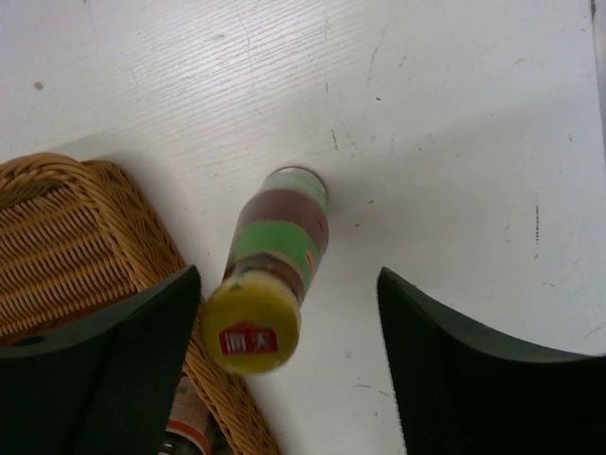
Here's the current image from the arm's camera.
- Is the spot at (435, 353) less than 10 cm from the camera?
- yes
- Work out how far the spot at (224, 246) is from the camera's viewpoint. In cm, please. Round it.
- 31 cm
- Estimate the distance from the camera to the spot at (155, 200). In cm, please. Round it.
- 30 cm
- Quick one: depth of the spot at (543, 32)? In cm, please. Round it.
- 25 cm
- Verify: the spot at (431, 366) has smaller depth from the camera than the spot at (98, 58).
- yes
